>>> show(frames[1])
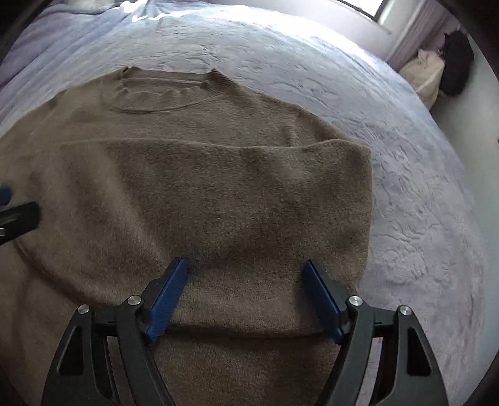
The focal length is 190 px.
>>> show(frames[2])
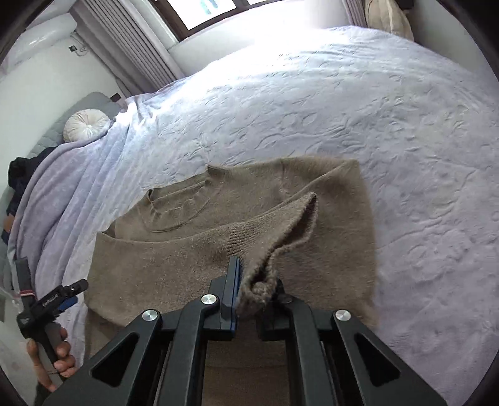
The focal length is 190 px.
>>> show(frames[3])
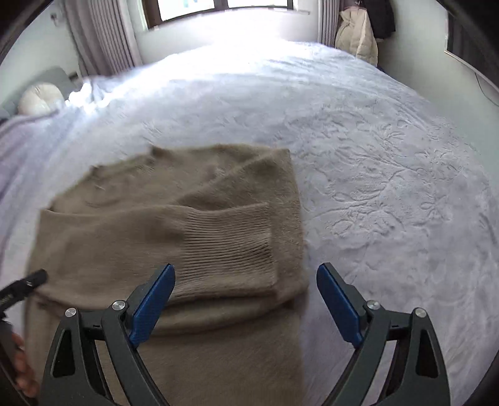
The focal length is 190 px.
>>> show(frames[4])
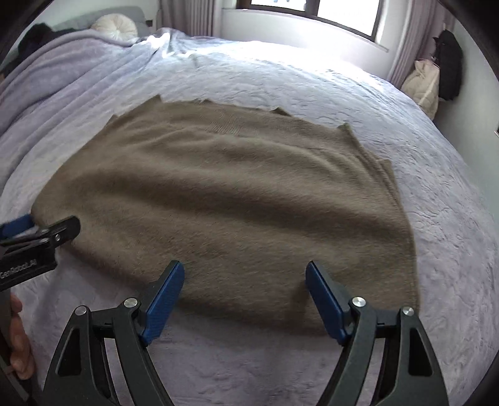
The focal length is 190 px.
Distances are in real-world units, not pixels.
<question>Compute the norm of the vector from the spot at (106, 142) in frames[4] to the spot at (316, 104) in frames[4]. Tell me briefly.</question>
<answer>approx 36.9 centimeters</answer>
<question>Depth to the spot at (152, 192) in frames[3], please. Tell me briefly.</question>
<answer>It's about 21.1 centimeters away.</answer>
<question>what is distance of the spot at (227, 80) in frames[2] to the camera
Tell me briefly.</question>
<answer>Roughly 55.9 centimeters from the viewpoint.</answer>
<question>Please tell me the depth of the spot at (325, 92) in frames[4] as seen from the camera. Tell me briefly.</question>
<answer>Close to 36.5 centimeters.</answer>
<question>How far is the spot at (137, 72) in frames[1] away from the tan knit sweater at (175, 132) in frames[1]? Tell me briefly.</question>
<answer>Best guess: 16.1 centimeters.</answer>
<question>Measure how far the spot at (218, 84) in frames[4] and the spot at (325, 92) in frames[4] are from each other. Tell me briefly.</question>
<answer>Just about 24.9 centimeters.</answer>
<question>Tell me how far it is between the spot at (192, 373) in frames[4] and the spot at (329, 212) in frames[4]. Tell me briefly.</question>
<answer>Roughly 15.9 centimeters.</answer>
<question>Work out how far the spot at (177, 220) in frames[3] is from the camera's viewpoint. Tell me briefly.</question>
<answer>Around 17.6 centimeters.</answer>
